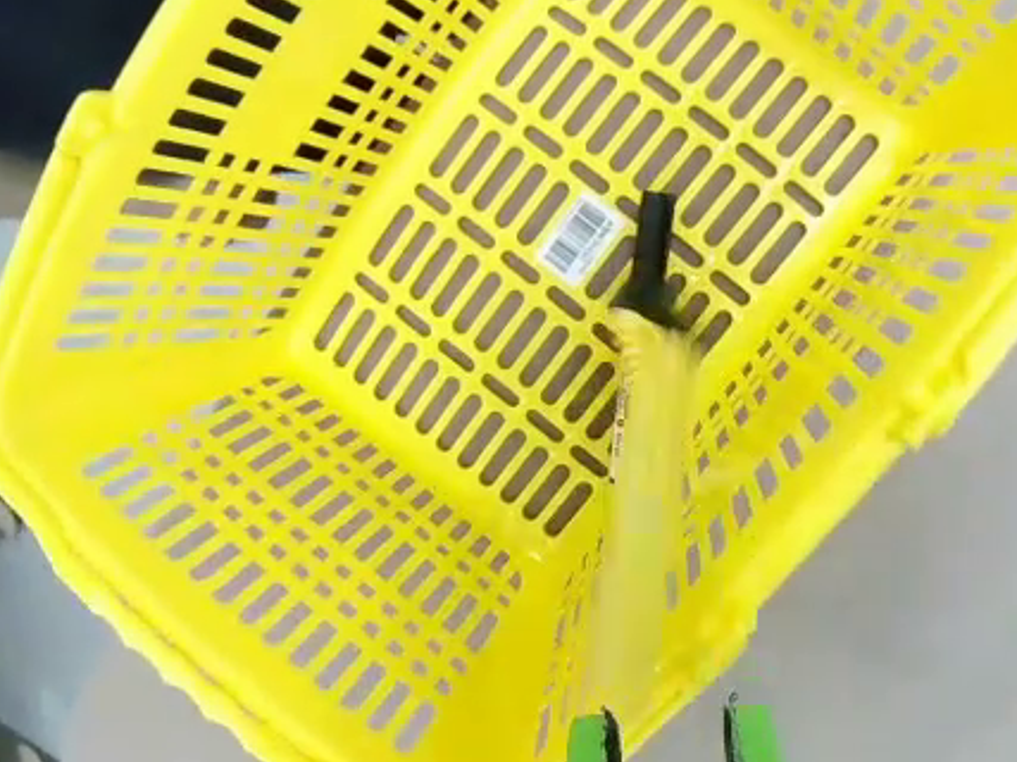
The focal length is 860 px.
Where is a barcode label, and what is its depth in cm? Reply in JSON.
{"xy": [579, 234], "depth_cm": 38.5}
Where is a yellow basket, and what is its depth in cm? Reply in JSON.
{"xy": [222, 234], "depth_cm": 30.8}
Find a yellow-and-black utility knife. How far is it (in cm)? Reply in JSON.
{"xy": [644, 377], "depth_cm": 33.1}
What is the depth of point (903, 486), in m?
0.407
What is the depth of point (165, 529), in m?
0.292
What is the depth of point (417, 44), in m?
0.320
